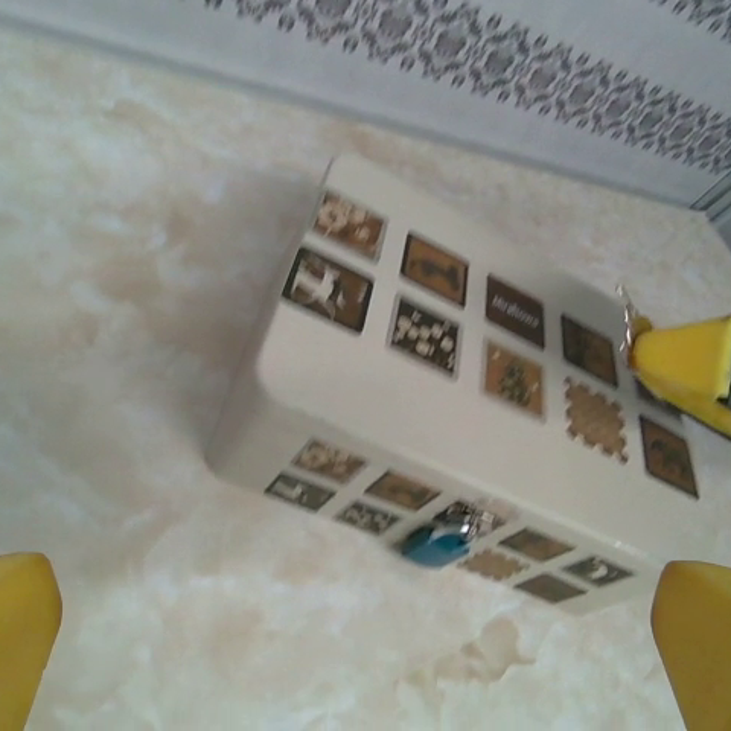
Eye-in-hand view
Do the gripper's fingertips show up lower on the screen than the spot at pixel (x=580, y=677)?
No.
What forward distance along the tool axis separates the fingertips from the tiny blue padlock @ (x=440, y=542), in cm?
15.2
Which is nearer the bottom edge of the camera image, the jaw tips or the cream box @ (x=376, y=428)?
The jaw tips.
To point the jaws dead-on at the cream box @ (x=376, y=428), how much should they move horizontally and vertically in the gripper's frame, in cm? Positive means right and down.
0.9, 5.5
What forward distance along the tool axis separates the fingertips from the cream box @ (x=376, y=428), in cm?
13.8
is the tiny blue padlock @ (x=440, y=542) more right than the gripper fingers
Yes.
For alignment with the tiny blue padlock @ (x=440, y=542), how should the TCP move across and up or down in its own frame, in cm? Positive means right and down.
4.1, 12.8
